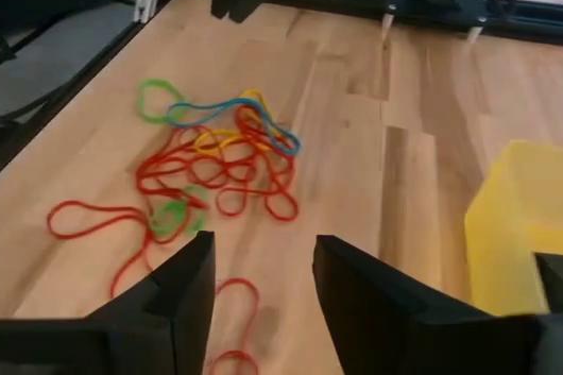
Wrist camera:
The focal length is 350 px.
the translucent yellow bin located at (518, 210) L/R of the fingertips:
right
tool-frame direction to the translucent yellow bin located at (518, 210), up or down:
down
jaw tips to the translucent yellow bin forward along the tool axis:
3.3 inches
